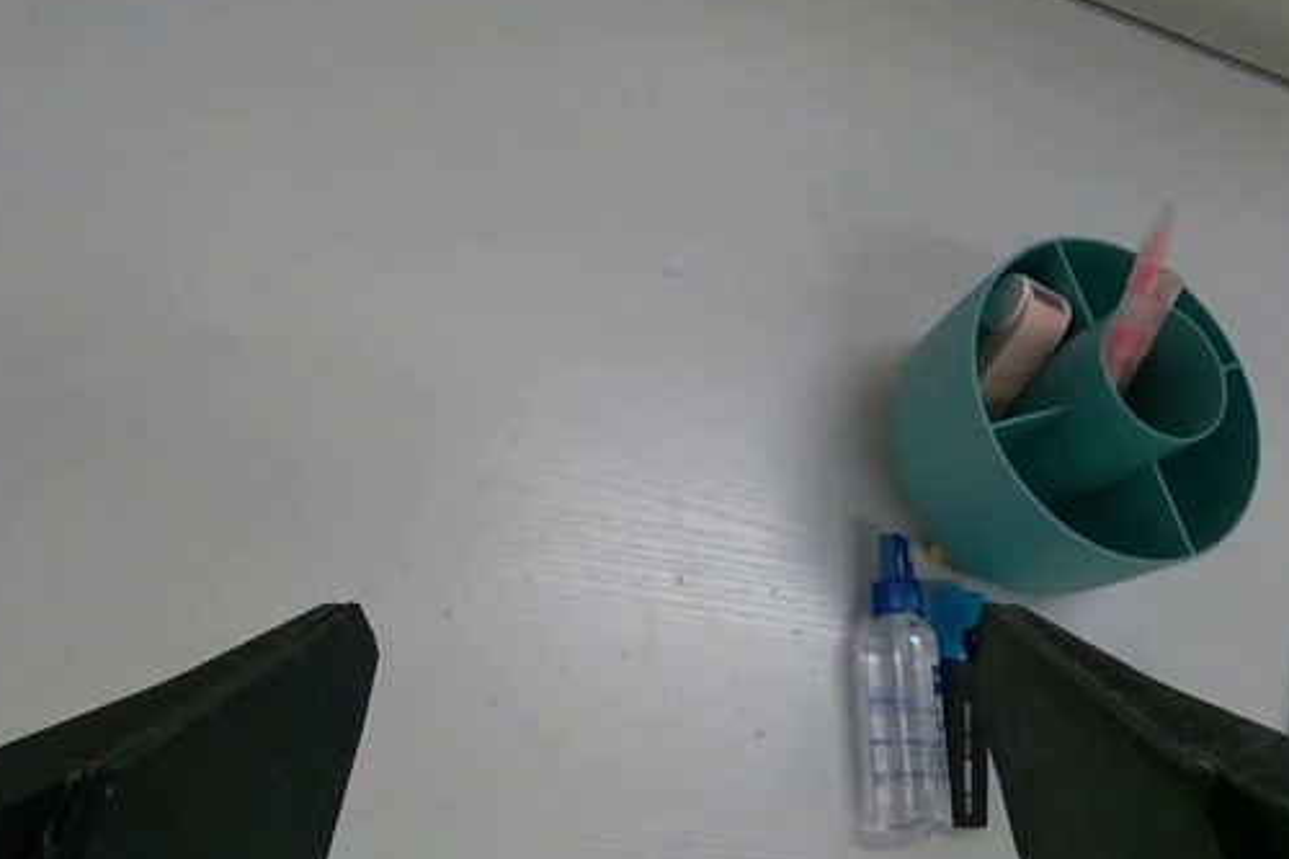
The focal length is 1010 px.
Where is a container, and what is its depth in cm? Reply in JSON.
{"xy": [1014, 540], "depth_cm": 41.3}
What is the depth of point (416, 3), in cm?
46.8
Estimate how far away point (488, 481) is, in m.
0.415
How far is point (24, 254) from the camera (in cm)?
38.0
